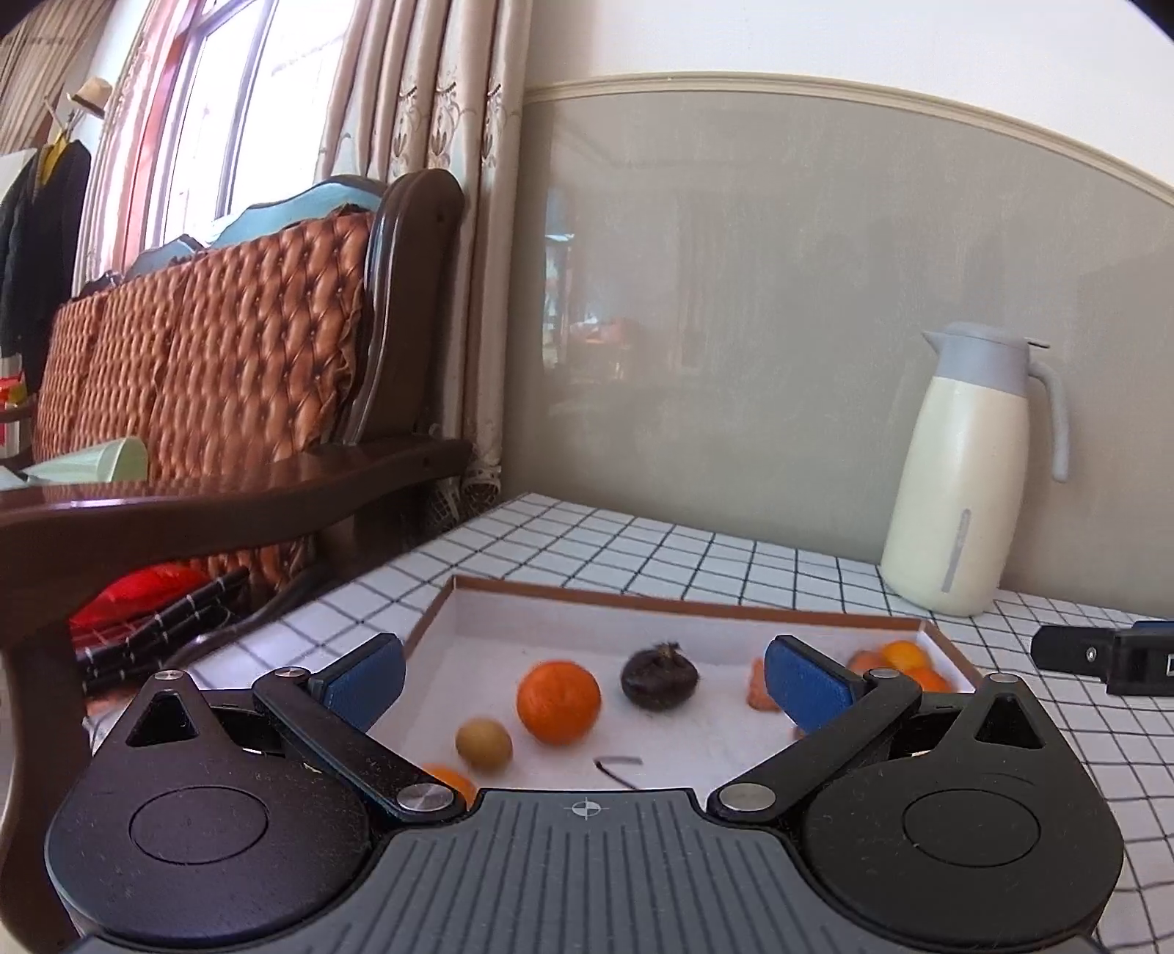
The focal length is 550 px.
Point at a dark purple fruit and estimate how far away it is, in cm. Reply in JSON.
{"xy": [659, 676], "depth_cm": 29.5}
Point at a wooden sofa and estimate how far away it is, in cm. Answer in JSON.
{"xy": [243, 353], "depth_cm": 60.4}
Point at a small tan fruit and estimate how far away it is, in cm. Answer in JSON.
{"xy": [483, 743], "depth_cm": 23.9}
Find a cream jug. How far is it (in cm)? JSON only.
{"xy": [965, 470], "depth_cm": 40.7}
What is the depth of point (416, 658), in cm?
27.5
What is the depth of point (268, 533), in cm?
38.8
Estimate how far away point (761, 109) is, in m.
0.507
